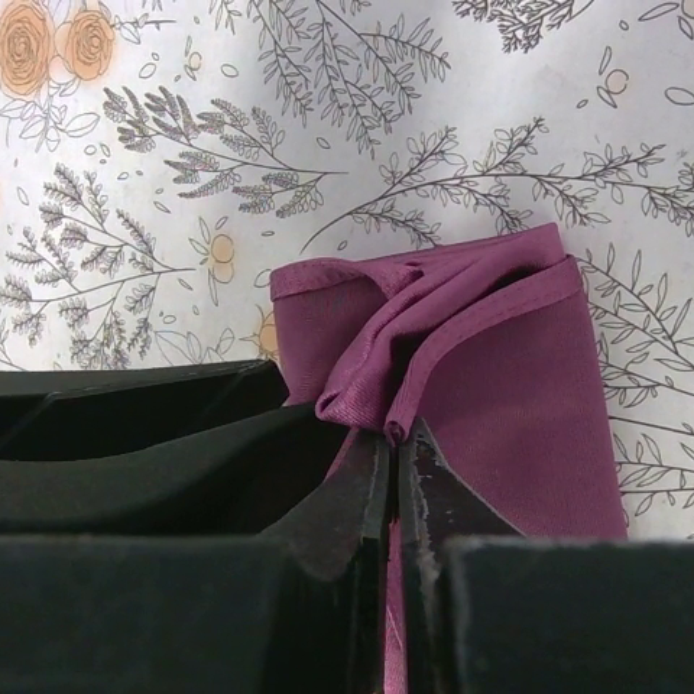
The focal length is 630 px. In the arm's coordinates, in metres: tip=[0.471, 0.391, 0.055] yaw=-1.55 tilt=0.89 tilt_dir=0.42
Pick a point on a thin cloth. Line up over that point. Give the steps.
Thin cloth: at (437, 333)
Spot straight below the gripper: (395, 430)
Gap right in the picture ≈ 0.012 m
Gap up in the picture ≈ 0.024 m
Picture right, in the arm's axes = (cos(yaw), sin(yaw)) = (cos(-1.55), sin(-1.55)) = (0.021, -1.000)
Picture up, in the arm's axes = (-sin(yaw), cos(yaw)) = (1.000, 0.021)
Move = gap right · picture right + gap up · picture up = 0.012 · (0.021, -1.000) + 0.024 · (1.000, 0.021) = (0.024, -0.011) m
Goal = tip + move = (0.471, 0.391) + (0.024, -0.011) = (0.495, 0.380) m
Length of the move = √(0.024² + (-0.011)²) = 0.026 m
Lined up before the move (within 0.02 m)? 0.026 ≥ 0.02, so no
